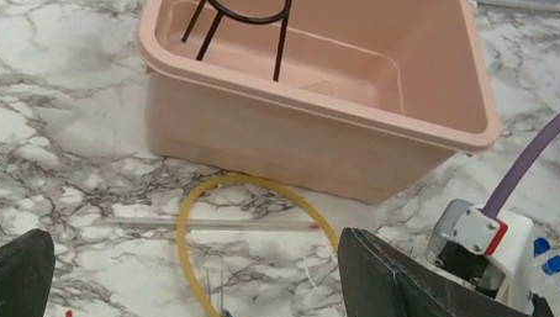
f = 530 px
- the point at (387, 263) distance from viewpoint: 11.6 centimetres
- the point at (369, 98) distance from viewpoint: 61.9 centimetres
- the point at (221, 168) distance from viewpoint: 50.0 centimetres
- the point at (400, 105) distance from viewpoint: 57.7 centimetres
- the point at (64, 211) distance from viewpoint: 42.7 centimetres
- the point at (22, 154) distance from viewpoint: 44.2 centimetres
